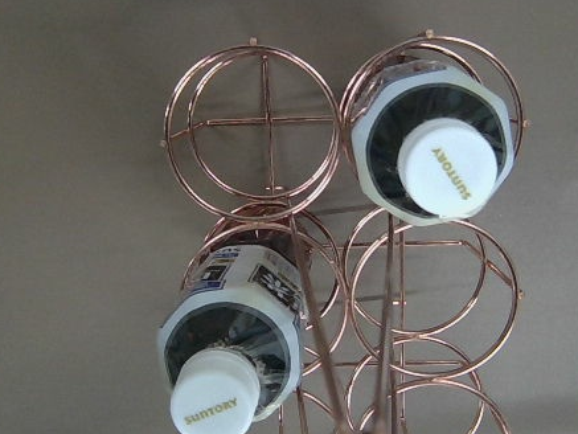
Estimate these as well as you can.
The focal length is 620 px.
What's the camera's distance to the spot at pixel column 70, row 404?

~47.2cm

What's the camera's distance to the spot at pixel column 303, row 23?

~37.8cm

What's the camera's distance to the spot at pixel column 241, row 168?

~40.9cm

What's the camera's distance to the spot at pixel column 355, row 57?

~38.6cm

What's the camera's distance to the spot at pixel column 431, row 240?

~43.4cm

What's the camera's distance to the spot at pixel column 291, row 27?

~37.8cm

